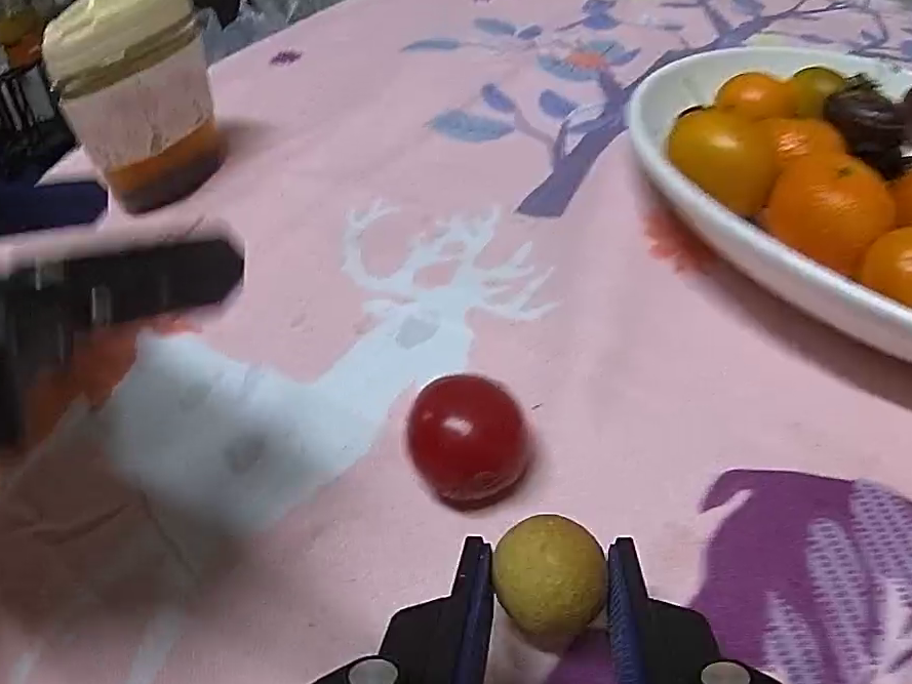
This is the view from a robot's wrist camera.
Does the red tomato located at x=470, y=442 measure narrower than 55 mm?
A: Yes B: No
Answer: A
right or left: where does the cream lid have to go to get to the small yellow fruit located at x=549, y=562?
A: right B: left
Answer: A
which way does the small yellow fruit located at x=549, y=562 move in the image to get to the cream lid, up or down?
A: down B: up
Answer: B
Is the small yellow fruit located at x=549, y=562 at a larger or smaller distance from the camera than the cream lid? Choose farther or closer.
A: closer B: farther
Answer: A
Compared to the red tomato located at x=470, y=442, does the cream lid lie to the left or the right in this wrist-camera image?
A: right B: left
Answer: B
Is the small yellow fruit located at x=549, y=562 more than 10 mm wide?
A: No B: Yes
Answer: B
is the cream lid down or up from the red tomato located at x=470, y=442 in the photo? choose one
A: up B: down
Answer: A
